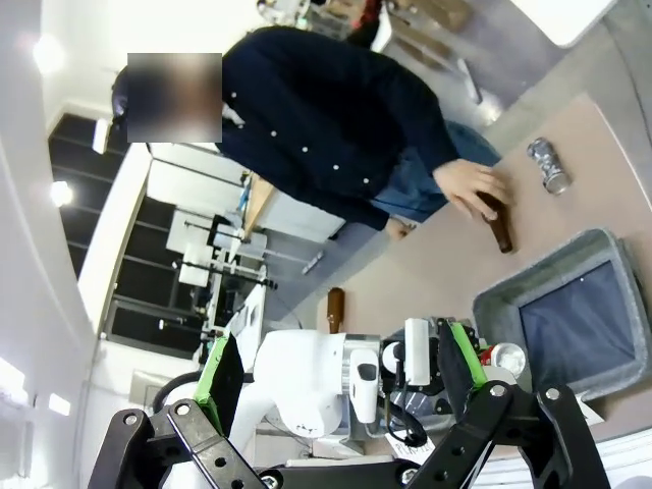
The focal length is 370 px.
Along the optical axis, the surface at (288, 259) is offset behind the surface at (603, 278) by 4.1 m.
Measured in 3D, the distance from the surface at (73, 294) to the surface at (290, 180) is 3.6 m.
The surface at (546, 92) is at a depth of 1.6 m.
